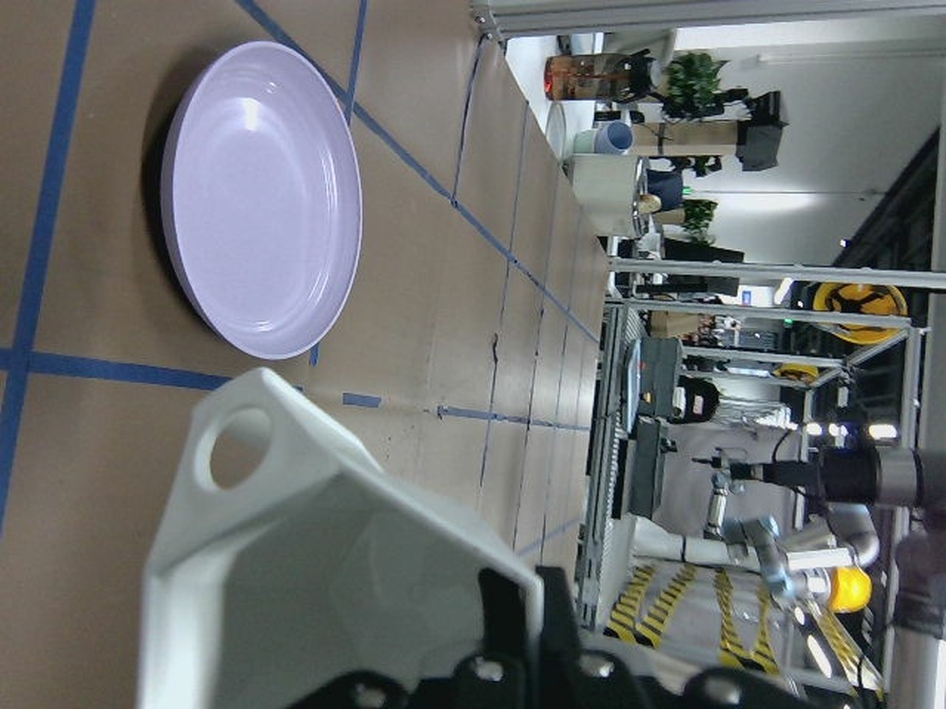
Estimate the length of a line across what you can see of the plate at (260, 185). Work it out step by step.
True size ~ 19.0 cm
Opposite edges: (261, 42), (261, 356)
Size in pixels = 356 - 42 = 314 px
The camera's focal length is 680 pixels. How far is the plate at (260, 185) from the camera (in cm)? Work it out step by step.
Depth = focal length * true size / size in pixels = 680 * 19.0 / 314 = 41.1 cm
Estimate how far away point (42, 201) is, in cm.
31.2
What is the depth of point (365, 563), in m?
0.155
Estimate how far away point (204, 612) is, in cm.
13.7
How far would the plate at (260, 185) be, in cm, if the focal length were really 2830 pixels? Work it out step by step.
Depth = focal length * true size / size in pixels = 2830 * 19.0 / 314 = 171.2 cm
